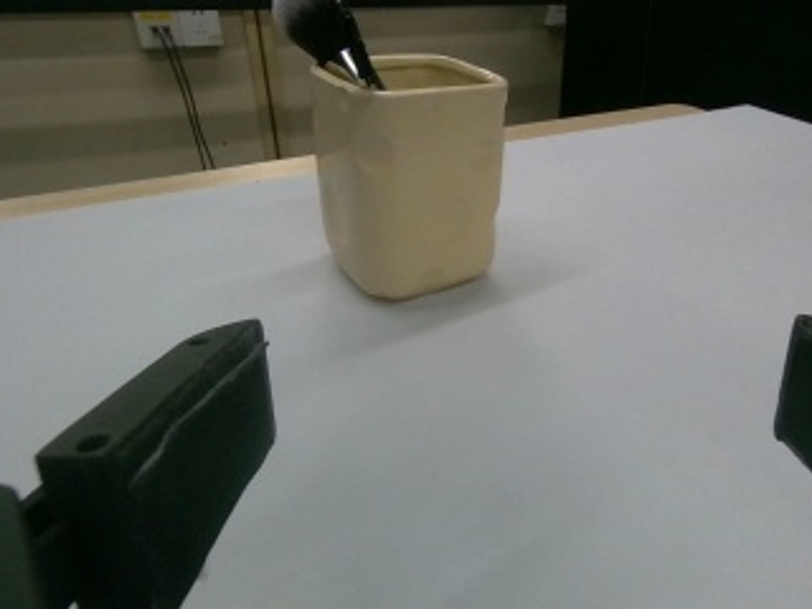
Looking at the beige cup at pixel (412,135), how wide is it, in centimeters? Around 9.2 cm.
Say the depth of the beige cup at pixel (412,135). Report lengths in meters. Around 0.243 m.
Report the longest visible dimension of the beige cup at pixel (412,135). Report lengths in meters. Around 0.134 m.
